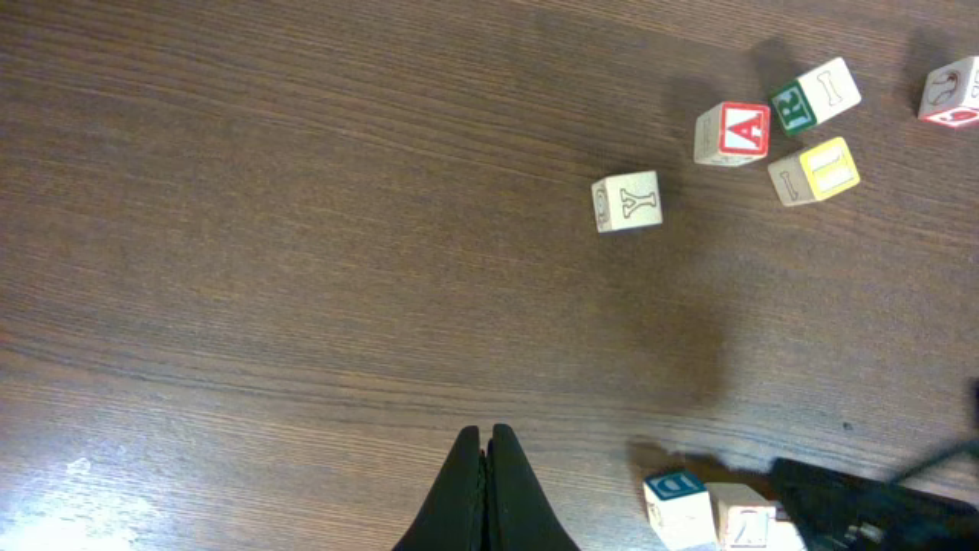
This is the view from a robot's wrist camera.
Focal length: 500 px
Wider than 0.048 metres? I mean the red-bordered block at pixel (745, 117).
No.
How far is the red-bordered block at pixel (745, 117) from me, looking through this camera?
Close to 28.6 centimetres.
